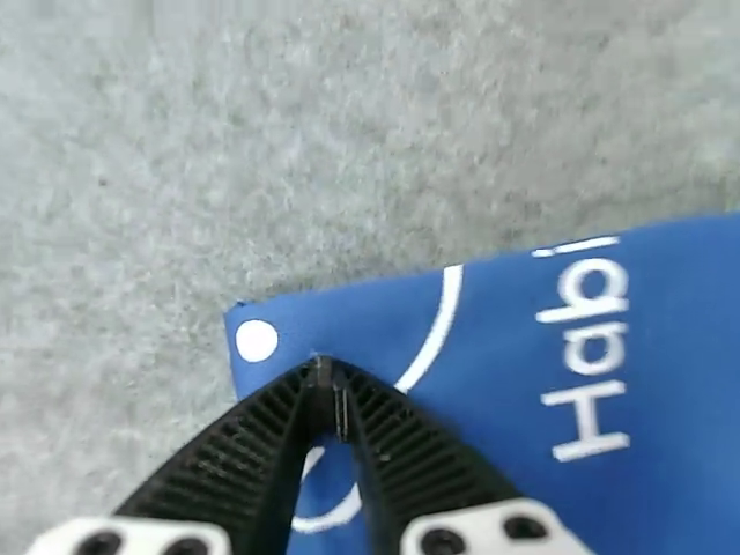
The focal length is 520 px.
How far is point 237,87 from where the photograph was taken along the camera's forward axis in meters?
0.14

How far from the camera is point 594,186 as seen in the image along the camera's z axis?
151mm

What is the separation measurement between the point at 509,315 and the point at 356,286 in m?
0.04

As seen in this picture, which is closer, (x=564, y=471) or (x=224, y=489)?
(x=224, y=489)

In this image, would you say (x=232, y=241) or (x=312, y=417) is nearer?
(x=312, y=417)

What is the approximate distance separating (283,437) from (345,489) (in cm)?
3.6

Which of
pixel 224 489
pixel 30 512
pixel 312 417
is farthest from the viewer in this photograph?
pixel 30 512

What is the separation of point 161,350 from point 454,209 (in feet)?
0.29

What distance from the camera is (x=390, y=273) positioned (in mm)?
146

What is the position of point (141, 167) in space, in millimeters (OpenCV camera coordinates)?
(-56, -27, 138)

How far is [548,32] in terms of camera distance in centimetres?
14.7

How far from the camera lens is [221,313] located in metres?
0.14

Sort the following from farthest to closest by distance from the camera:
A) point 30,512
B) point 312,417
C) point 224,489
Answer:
point 30,512, point 312,417, point 224,489

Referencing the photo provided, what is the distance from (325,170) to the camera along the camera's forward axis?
143 millimetres

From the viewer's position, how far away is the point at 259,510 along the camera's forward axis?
3.17 inches

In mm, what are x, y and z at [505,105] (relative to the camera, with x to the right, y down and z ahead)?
(41, -46, 147)

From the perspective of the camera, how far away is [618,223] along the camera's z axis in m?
0.15

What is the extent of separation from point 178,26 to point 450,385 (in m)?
0.12

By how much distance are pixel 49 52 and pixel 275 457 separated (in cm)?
11.7

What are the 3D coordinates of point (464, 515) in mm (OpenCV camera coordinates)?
(15, 35, 76)

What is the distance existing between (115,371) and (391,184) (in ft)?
0.29

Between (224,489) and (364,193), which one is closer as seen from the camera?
(224,489)

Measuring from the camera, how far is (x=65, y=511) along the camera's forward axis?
0.14m
